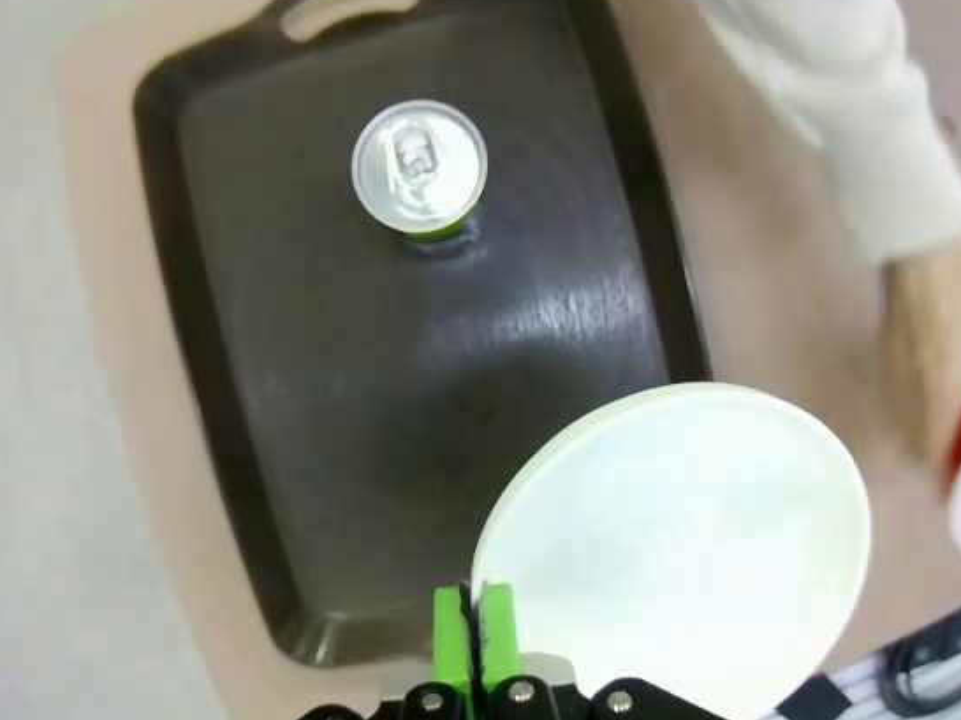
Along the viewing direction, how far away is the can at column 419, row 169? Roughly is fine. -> 23 cm.
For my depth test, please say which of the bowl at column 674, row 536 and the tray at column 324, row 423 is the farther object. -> The tray.
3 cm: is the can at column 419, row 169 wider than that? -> Yes.
